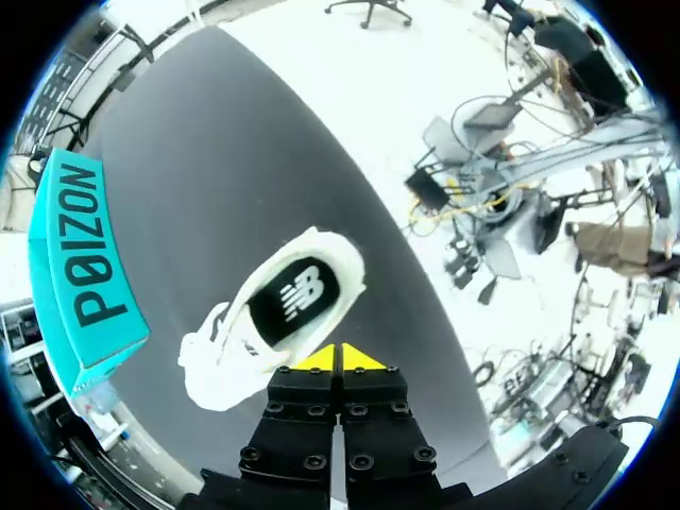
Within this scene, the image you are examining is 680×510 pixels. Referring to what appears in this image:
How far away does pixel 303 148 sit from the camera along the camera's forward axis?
25.3 cm

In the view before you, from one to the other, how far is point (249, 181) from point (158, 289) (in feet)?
0.696

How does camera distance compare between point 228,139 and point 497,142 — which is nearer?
point 228,139

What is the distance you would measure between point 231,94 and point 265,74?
0.198 ft

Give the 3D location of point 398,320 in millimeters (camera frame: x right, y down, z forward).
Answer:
(73, 74, 267)

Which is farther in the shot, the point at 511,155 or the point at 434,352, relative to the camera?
the point at 511,155

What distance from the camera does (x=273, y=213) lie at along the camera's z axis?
0.836 ft

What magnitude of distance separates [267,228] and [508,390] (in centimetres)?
184.5

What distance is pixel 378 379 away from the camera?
0.263 ft

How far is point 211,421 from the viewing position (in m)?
0.265

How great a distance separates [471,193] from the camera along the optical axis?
85.9 cm

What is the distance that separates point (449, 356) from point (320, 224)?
255 millimetres

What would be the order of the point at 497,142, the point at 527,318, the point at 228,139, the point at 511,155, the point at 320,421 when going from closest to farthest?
the point at 320,421, the point at 228,139, the point at 497,142, the point at 511,155, the point at 527,318

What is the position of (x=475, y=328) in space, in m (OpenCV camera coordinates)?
(0.766, 0.387, 1.071)

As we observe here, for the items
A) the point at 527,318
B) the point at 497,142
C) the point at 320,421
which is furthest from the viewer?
the point at 527,318

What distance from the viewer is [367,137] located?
1006 millimetres

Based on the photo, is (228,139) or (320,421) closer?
(320,421)

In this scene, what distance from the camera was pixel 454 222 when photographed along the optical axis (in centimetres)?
91.0

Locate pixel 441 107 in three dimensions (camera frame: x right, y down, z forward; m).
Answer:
(0.599, -0.911, 1.010)

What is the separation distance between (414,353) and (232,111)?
0.428 metres

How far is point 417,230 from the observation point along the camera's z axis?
0.920 meters

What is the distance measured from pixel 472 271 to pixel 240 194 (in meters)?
0.966

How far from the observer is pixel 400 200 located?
36.22 inches
